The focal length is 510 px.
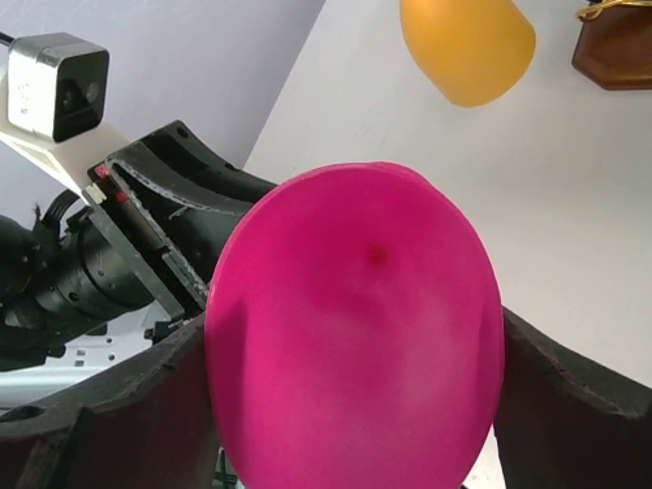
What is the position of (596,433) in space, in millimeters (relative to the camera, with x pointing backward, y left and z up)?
(-71, -40, -28)

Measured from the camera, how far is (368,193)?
4.68 inches

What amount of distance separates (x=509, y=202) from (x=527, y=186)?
0.070ft

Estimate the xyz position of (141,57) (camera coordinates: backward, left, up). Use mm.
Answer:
(-709, 248, 252)

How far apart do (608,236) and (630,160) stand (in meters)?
0.07

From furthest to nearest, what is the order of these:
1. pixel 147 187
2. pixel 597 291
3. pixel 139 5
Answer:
pixel 139 5 > pixel 597 291 > pixel 147 187

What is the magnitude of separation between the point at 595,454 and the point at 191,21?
0.78 metres

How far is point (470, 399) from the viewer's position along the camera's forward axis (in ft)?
0.38

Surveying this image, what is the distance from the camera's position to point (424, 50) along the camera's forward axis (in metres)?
0.36

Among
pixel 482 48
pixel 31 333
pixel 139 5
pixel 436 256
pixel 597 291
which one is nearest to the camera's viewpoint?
pixel 436 256

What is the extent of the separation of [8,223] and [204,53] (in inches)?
21.76

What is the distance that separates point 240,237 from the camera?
12.1 cm

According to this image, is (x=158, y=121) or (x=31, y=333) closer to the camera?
(x=31, y=333)

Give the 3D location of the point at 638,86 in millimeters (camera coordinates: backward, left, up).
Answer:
(-409, -263, 133)

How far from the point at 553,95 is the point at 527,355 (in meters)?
0.43

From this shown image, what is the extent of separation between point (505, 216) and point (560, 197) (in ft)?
0.17

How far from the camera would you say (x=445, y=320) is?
118 millimetres

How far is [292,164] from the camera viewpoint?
27.85 inches

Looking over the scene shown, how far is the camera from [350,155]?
63.3 cm

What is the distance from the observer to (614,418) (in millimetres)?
68

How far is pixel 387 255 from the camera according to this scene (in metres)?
0.12

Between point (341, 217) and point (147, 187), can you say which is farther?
point (147, 187)
